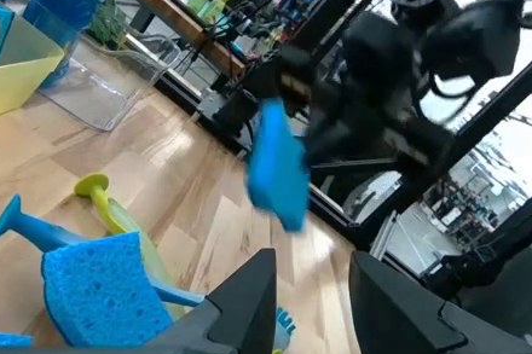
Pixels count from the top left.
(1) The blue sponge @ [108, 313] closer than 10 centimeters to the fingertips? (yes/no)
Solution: No.
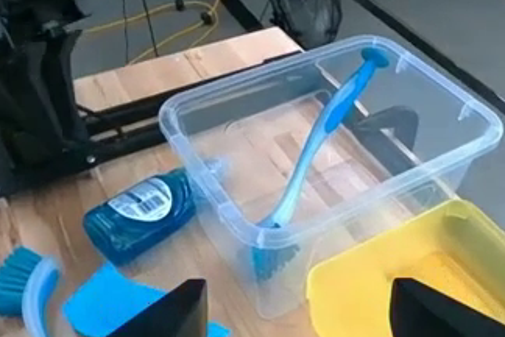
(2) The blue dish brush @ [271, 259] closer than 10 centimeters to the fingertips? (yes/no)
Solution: No.
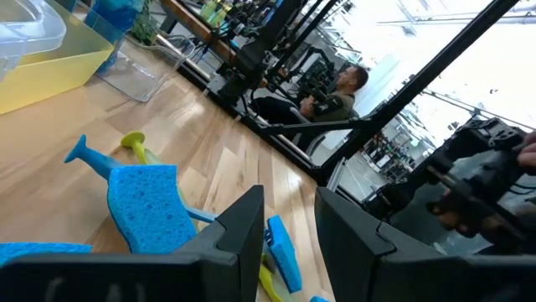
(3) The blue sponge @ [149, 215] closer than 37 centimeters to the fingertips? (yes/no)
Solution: Yes.
